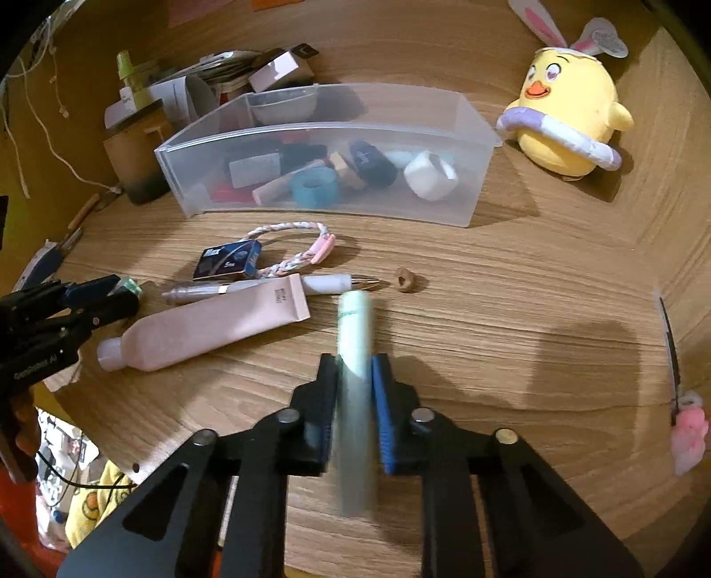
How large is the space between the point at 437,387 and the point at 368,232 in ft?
0.381

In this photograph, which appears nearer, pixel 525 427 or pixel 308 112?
pixel 525 427

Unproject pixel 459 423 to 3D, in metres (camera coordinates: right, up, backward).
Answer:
(0.051, -0.059, -0.110)

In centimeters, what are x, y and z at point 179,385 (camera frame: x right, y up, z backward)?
(-9.6, -5.1, -12.7)

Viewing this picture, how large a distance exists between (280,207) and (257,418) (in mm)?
159

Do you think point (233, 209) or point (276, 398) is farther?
point (233, 209)

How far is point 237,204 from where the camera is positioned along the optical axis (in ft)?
0.693

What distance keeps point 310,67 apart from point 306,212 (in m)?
0.306

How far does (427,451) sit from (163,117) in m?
0.378

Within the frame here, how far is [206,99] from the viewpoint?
0.257 metres

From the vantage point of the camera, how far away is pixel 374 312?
0.150 meters

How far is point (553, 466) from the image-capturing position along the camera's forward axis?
87 millimetres

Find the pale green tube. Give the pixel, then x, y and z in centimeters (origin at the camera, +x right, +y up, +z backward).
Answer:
[354, 338], at (0.2, -2.0, -12.3)

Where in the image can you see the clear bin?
[467,147]

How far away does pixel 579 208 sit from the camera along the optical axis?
210mm

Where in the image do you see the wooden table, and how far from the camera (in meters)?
(511, 311), 0.144 meters

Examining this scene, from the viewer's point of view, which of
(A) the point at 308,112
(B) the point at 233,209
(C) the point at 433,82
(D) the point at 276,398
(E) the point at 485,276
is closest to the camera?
(D) the point at 276,398

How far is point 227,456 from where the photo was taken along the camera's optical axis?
0.211 feet

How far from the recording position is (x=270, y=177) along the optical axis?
0.184 meters

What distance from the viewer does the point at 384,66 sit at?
0.975ft
